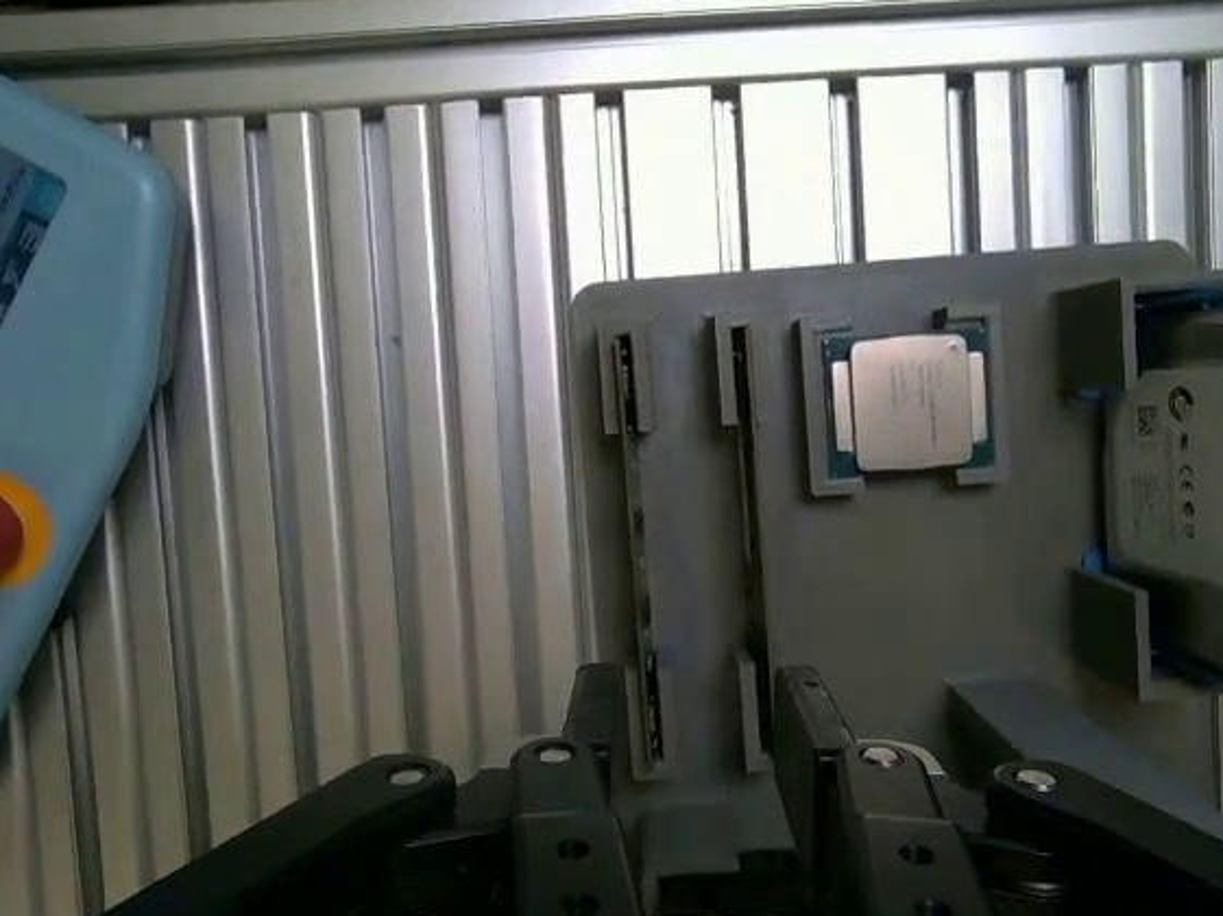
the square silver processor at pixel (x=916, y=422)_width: 3.9 cm
